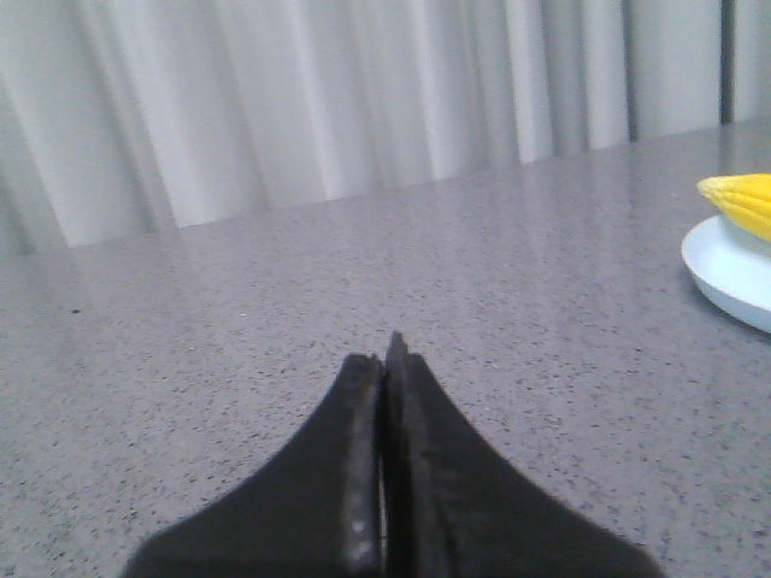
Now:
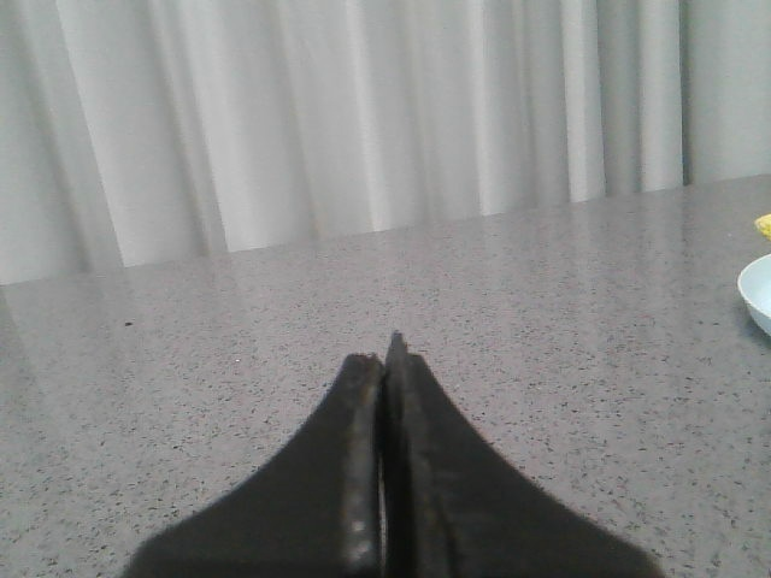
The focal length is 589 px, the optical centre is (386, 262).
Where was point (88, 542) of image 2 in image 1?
[46, 550]
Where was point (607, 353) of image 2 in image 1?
[559, 326]
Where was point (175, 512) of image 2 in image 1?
[134, 514]
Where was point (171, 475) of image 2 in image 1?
[128, 474]
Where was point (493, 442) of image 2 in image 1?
hidden
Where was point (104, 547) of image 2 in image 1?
[62, 554]
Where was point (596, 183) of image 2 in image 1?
[547, 144]
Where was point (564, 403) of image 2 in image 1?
[519, 381]
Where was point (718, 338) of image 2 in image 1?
[664, 306]
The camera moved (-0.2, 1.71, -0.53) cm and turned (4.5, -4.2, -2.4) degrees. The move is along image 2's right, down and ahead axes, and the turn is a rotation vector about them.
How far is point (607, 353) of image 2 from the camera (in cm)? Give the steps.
Match in image 1: (559, 326)
Lens distortion: small
Corrected for the turn = (559, 326) rotated by (-4.5, 4.2, 2.4) degrees = (606, 384)
Disparity in y = 384 - 353 = 31 px
Pixels from centre = 384 - 262 = 122 px
Depth = (focal length * move down - pixels from centre * move ahead) / disparity = (589 * 1.71 - 122 * (-0.53)) / 31 = (1007.19 - (-64.66)) / 31 = 1071.85 / 31 = 34.6 cm
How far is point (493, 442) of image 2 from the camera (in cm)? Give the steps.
Match in image 1: hidden, so can't triangulate
Estimated depth ≈ 28.0 cm
